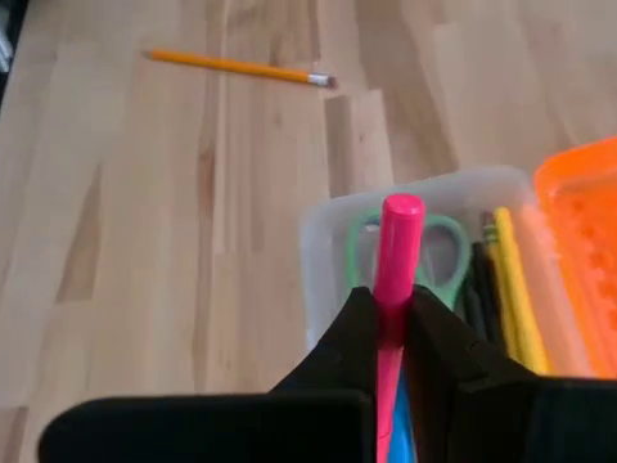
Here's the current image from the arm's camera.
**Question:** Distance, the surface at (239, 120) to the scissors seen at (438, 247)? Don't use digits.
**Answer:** Nineteen centimetres

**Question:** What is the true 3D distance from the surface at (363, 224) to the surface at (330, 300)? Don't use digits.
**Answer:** Five centimetres

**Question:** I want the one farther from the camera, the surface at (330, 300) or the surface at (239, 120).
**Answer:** The surface at (239, 120)

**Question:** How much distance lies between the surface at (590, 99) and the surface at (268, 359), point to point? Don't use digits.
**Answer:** Twenty-seven centimetres

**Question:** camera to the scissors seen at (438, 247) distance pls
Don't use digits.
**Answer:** Twenty-four centimetres

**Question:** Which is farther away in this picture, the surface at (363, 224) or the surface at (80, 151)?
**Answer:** The surface at (80, 151)

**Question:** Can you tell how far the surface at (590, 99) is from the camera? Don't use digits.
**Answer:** Twenty-five centimetres

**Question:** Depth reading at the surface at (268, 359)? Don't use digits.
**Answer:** Twenty-six centimetres

